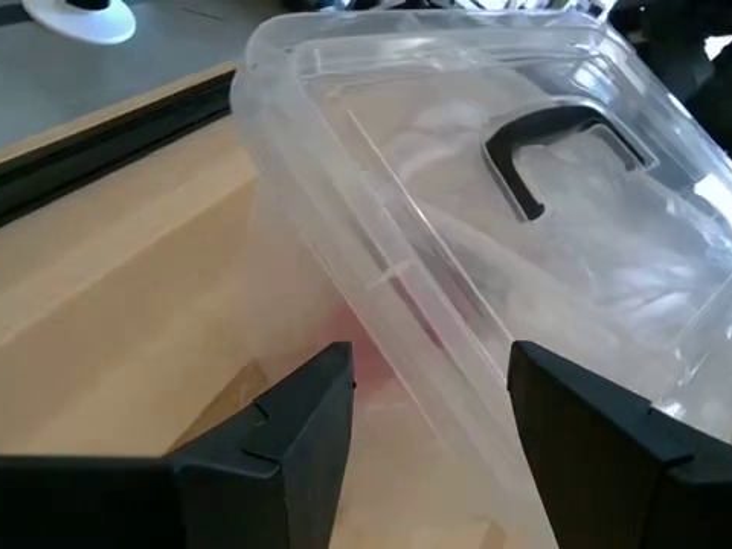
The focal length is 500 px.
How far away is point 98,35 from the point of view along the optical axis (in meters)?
1.394

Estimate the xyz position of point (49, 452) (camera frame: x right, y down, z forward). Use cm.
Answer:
(-12.9, 7.2, 19.9)

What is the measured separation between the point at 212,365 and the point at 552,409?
20.4 centimetres

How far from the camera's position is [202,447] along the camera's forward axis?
6.2 centimetres

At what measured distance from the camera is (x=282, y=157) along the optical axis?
0.144 metres

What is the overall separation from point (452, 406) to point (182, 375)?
0.530 ft

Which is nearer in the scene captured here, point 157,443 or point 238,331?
point 157,443

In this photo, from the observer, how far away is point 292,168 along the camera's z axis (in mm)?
142

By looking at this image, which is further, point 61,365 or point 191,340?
point 191,340

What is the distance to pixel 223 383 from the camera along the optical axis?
0.249 m

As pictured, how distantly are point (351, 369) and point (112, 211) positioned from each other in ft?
0.747

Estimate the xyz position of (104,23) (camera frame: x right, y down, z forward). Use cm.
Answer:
(-76.0, -72.9, 143.7)

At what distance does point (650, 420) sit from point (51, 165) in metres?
0.291

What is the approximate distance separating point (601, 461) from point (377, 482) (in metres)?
0.211

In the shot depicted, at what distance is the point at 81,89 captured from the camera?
129.2cm

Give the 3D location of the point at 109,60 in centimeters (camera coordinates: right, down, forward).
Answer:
(-71.9, -60.0, 138.4)

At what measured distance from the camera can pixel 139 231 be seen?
0.273 meters

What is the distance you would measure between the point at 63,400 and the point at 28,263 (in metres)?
0.072

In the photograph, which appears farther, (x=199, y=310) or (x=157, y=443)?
(x=199, y=310)

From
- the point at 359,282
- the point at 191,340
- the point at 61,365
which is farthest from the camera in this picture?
the point at 191,340

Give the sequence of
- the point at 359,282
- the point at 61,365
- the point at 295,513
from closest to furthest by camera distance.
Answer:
the point at 295,513 < the point at 359,282 < the point at 61,365

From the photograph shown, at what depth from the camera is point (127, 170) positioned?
0.291m

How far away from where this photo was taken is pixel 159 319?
25.1cm
